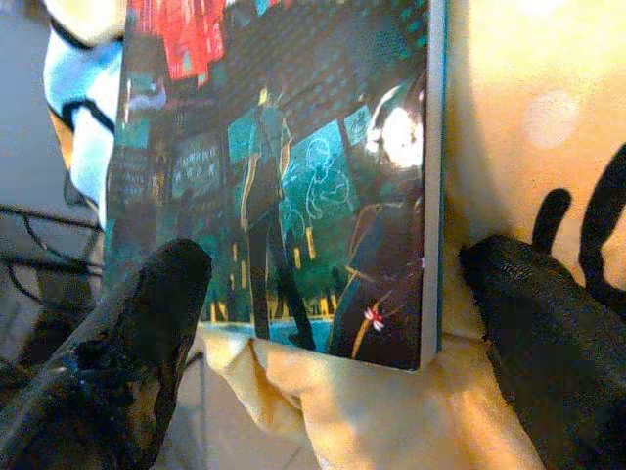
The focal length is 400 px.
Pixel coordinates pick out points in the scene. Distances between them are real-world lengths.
Straight-line distance, the point at (158, 95) to the point at (277, 129)? 7.4cm.
the depth at the point at (277, 129)? 10.9cm.
The point at (120, 90) is how far from the camera? 17.7cm.
For this image, determine the depth of the point at (569, 374). 6.4cm.
